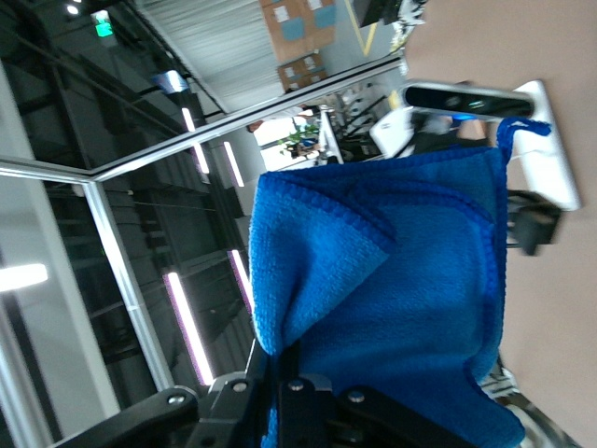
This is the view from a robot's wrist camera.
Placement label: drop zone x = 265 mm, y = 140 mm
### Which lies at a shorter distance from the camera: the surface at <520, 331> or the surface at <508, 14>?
The surface at <508, 14>.

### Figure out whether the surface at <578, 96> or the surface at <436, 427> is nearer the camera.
The surface at <436, 427>.

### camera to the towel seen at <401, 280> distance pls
Around 160 millimetres.

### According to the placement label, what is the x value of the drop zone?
265 mm

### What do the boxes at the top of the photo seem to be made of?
Cardboard

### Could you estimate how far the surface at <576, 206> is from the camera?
Around 641 millimetres.

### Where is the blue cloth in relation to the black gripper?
The blue cloth is held between the jaws of the black gripper.

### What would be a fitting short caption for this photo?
Robot gripper holding a blue cloth

